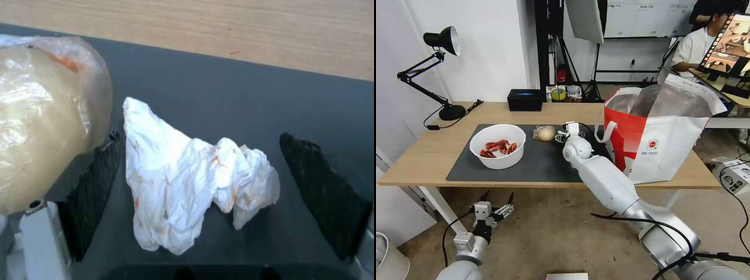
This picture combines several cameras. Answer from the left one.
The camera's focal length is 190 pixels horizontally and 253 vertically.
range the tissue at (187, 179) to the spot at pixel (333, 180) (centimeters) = 6.7
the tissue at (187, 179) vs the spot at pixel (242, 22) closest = tissue at (187, 179)
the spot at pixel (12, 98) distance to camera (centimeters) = 9.2
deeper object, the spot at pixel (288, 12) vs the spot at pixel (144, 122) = spot at pixel (288, 12)
